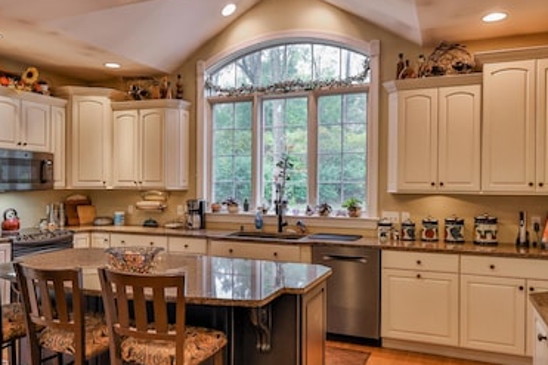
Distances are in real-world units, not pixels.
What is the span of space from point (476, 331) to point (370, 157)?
181cm

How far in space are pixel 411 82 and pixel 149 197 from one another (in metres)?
3.15

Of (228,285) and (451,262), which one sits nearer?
(228,285)

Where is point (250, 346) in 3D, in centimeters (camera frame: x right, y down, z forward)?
(-13, 86, 249)

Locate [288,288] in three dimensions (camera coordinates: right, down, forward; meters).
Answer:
(0.07, 0.52, 2.34)

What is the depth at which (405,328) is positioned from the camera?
4.01 metres

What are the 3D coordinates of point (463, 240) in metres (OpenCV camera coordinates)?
(1.65, 0.51, 4.29)

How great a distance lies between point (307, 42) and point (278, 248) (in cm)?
226

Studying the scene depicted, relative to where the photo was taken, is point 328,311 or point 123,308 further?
point 328,311

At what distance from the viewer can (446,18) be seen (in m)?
3.78

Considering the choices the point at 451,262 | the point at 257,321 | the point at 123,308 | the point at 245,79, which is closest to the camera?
the point at 123,308

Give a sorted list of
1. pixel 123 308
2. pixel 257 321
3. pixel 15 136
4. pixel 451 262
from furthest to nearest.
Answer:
pixel 15 136 > pixel 451 262 > pixel 257 321 > pixel 123 308

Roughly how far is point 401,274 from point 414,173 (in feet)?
2.97

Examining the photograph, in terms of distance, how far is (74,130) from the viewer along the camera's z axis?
5287mm

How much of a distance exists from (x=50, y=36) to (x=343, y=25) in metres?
2.79

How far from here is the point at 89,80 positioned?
583 centimetres

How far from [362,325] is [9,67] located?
171 inches

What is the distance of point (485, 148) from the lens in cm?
403

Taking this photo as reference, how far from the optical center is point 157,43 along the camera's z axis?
16.3 feet

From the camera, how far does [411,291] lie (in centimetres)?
398

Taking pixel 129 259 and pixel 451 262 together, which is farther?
pixel 451 262

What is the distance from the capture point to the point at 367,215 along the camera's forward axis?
4.77 metres

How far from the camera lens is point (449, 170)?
4.17 metres
